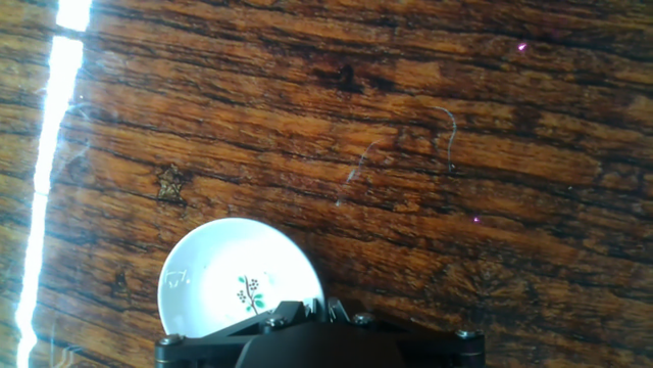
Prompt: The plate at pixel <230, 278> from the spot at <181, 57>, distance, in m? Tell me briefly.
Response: Around 0.133m, point to point.

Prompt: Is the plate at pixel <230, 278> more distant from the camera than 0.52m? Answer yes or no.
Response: no

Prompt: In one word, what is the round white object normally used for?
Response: Food

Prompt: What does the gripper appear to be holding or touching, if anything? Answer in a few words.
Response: The rim of a white dish

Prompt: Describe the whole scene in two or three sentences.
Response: A black gripper reaches in from the bottom edge over a brown wood-grain surface, next to a round white dish decorated with a small plant with green leaves. A bright streak of light runs down the left side. The rest of the surface is mostly empty, with some pale scratch-like marks and two tiny pink specks.

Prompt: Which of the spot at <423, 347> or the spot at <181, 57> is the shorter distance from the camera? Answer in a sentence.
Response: The spot at <423, 347> is in front.

